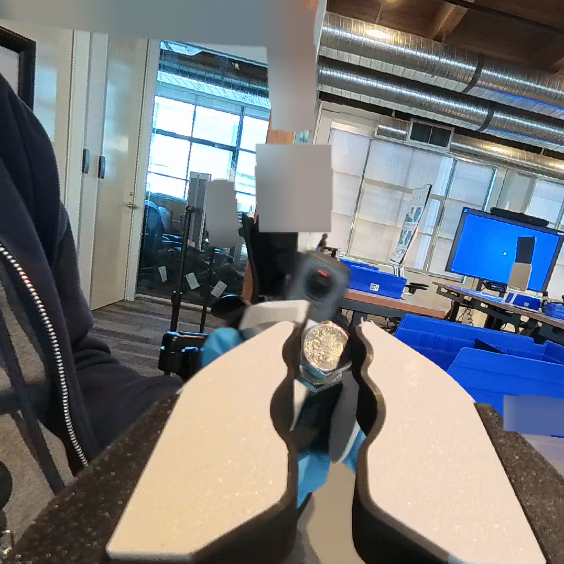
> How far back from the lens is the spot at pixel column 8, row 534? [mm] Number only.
196
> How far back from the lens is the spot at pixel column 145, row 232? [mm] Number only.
4667
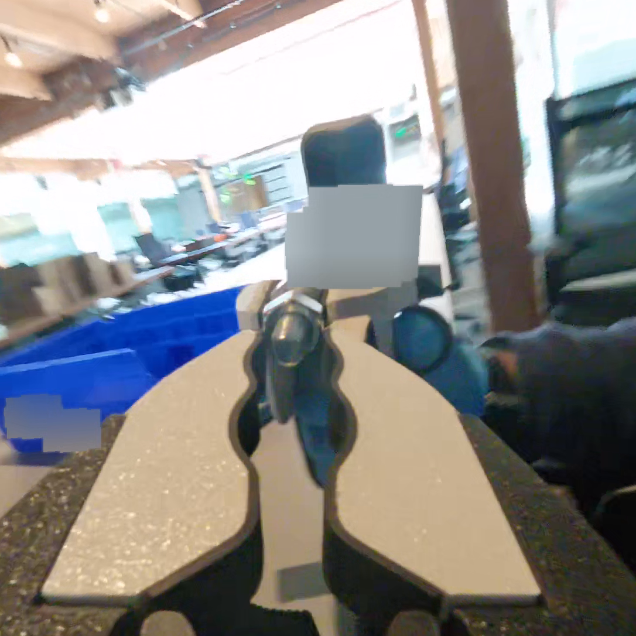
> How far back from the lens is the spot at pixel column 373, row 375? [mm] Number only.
106
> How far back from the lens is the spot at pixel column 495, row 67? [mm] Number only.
1630
